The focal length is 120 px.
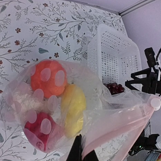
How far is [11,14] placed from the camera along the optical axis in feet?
0.912

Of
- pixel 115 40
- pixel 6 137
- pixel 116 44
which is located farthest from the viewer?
pixel 116 44

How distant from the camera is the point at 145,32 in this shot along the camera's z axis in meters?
0.602

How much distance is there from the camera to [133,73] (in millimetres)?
390

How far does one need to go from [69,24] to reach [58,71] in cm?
25.9

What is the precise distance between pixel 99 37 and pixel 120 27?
1.226 feet

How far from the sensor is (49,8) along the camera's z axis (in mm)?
357

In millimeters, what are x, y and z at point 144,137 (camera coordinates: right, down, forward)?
(359, 323, 545)

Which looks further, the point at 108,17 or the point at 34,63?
the point at 108,17

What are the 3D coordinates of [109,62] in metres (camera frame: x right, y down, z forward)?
(0.123, -0.078, 0.495)

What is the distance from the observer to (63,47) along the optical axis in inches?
14.78

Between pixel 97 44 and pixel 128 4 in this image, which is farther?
pixel 128 4

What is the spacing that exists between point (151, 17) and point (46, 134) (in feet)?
2.473

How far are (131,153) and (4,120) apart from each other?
634 millimetres

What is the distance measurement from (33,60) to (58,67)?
0.423 feet

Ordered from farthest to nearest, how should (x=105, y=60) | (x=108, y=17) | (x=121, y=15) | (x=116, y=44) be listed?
(x=121, y=15) > (x=108, y=17) > (x=105, y=60) > (x=116, y=44)

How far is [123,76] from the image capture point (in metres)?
0.515

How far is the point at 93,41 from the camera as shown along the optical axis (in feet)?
1.177

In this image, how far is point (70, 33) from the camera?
397 millimetres

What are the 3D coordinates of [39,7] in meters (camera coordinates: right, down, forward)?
(-0.142, -0.250, 0.334)

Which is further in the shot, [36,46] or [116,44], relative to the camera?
[116,44]

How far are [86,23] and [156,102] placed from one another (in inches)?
16.67

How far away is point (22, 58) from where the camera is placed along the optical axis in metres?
0.294
